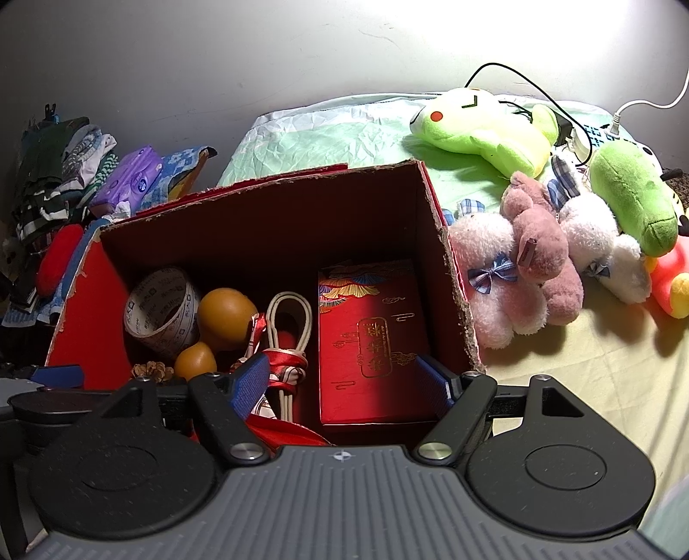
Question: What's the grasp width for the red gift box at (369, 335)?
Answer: 7.8 centimetres.

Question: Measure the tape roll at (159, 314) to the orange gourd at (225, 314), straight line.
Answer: 12.4 centimetres.

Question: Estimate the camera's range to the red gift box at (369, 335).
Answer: 22.9 centimetres.

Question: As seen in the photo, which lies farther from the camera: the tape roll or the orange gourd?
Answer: The tape roll.

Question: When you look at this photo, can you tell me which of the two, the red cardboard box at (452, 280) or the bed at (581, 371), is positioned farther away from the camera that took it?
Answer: The bed.

